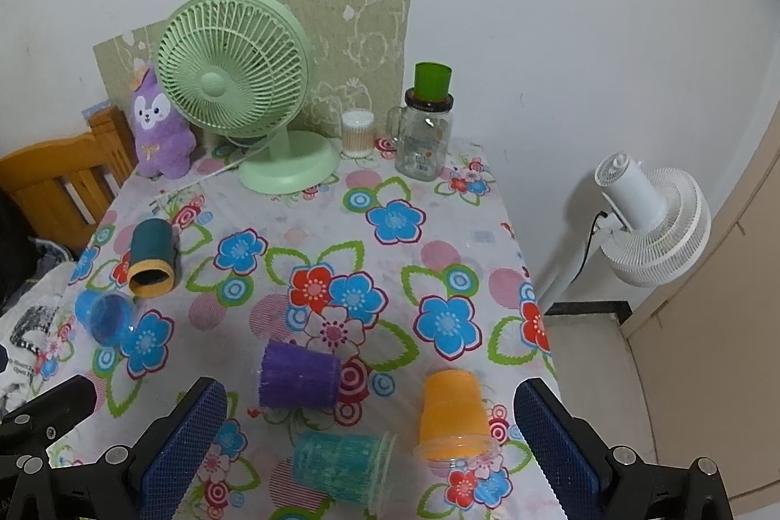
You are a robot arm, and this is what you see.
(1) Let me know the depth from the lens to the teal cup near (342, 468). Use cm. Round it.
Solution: 24 centimeters.
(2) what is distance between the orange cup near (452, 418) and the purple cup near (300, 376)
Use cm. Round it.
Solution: 14 centimeters.
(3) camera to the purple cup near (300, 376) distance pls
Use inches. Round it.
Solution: 12 inches.
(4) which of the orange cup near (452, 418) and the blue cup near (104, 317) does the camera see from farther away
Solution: The blue cup.
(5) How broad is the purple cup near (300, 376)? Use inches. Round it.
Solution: 3 inches.
